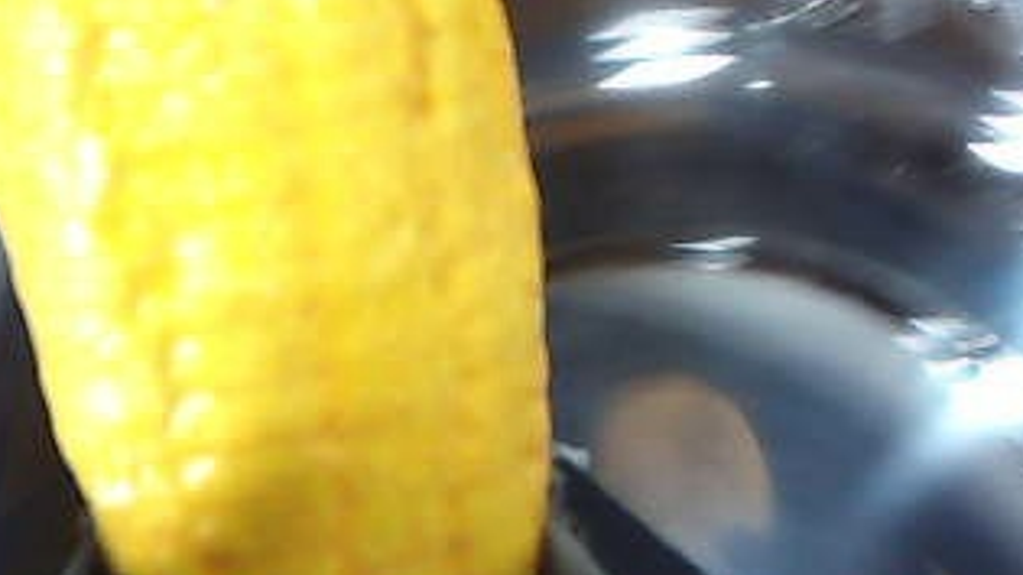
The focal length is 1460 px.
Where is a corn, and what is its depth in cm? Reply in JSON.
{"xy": [241, 138], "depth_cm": 9.7}
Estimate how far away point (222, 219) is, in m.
0.10
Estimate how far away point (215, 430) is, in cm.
9.9
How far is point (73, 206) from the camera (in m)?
0.10
